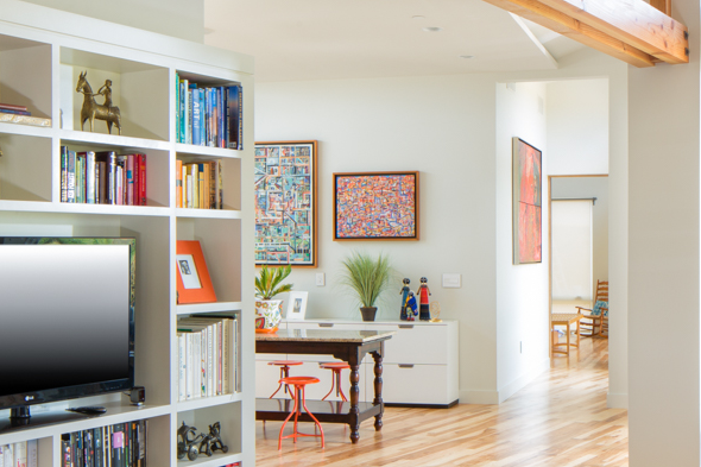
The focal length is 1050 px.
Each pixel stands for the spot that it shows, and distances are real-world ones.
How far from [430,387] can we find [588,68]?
119 inches

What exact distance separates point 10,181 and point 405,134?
5.78 meters

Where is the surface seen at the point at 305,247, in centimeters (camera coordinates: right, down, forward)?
(-40, 14, 976)

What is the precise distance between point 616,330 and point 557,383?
206 centimetres

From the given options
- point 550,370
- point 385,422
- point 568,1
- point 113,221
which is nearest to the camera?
point 568,1

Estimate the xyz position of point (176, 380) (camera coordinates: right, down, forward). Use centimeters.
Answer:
(-71, 61, 436)

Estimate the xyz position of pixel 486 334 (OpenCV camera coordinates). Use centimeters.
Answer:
(121, 90, 923)

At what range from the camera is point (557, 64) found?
28.7 feet

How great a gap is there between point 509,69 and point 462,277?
72.1 inches

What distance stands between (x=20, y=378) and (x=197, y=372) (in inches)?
33.0

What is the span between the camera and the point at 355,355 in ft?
24.8

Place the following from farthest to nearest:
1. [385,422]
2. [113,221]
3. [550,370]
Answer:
1. [550,370]
2. [385,422]
3. [113,221]

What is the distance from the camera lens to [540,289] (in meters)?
11.3

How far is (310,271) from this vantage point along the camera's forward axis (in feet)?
32.1

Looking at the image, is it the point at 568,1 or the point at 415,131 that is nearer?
the point at 568,1

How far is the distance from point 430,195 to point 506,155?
2.73ft

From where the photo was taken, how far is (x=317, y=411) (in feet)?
25.4

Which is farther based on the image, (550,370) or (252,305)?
(550,370)

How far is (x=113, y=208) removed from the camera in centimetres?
413

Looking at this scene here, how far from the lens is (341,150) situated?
9725mm

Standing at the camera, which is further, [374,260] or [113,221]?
[374,260]

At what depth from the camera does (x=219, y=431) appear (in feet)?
15.6

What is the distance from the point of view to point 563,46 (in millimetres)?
8591
